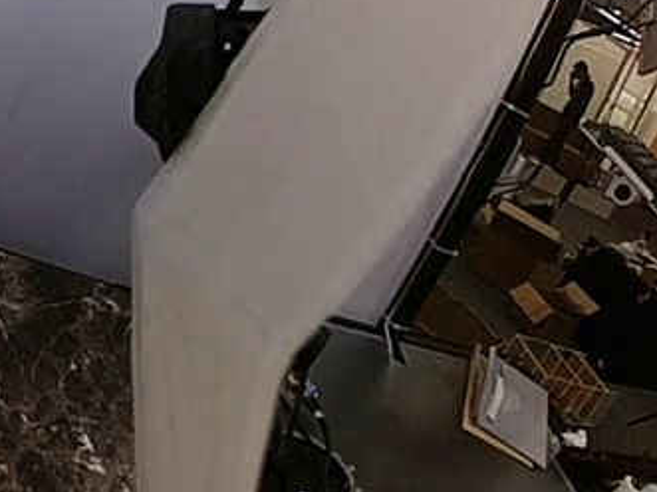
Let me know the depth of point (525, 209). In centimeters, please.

~396.8 cm.

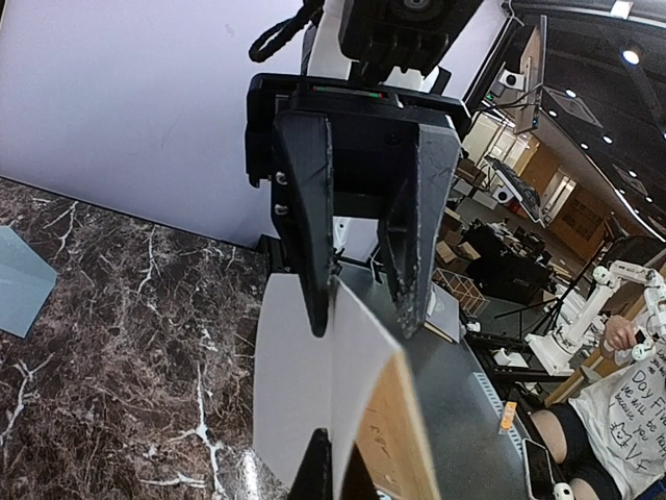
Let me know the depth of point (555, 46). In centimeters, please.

~320.5 cm.

